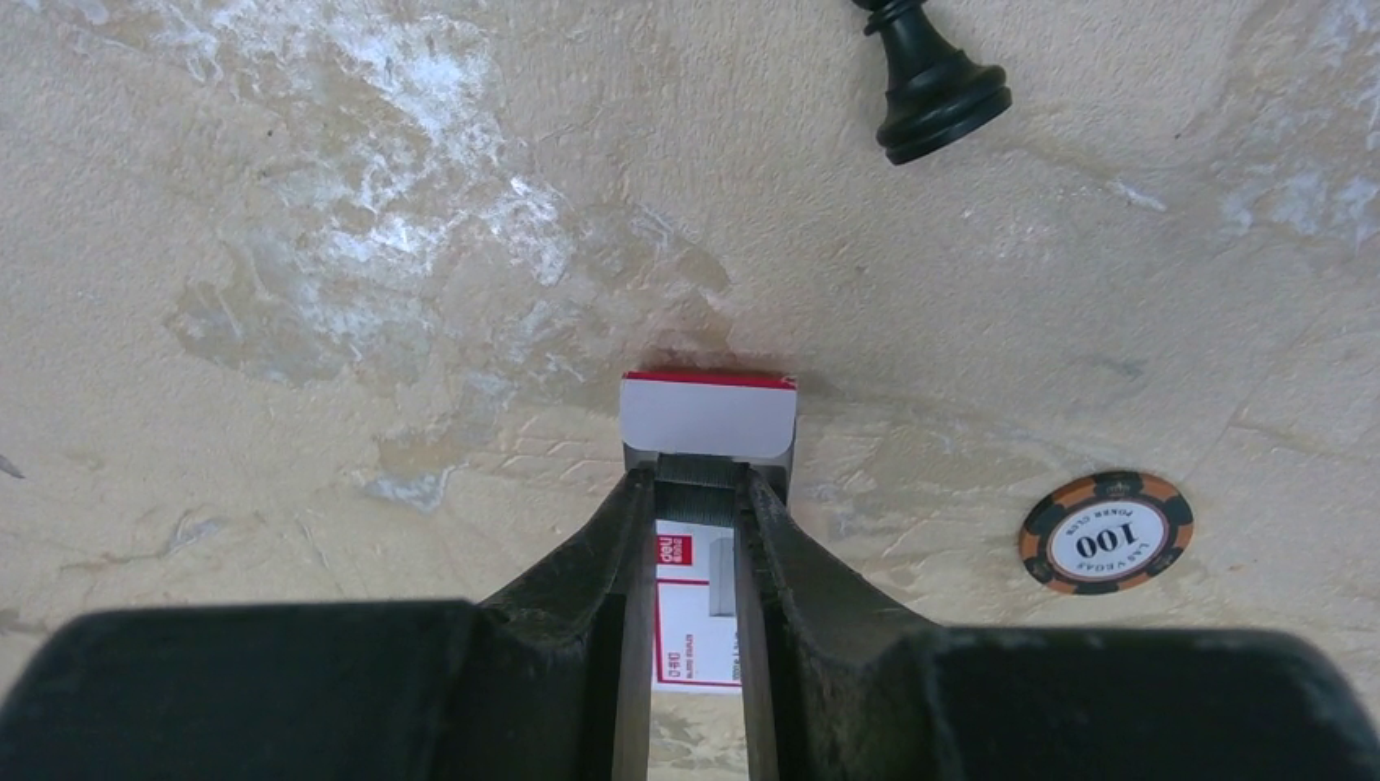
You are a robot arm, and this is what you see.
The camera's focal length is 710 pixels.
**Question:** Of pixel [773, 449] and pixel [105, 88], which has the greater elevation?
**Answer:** Pixel [773, 449].

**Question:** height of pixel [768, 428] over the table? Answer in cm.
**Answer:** 2.1cm.

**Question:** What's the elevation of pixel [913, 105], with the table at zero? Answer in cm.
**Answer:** 1.6cm.

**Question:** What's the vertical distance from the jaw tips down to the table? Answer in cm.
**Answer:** 2.5cm.

